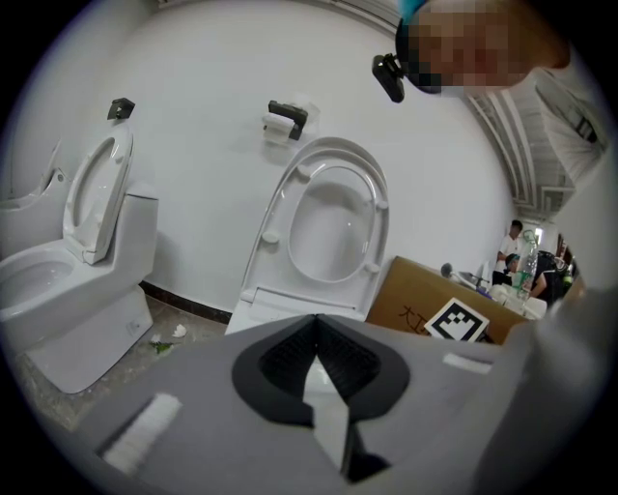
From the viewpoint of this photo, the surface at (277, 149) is 57.0 centimeters away.
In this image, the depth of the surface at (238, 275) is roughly 66.1 centimeters.
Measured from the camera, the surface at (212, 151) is 51.8 centimeters away.
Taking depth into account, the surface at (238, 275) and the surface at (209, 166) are 52.9 centimeters apart.
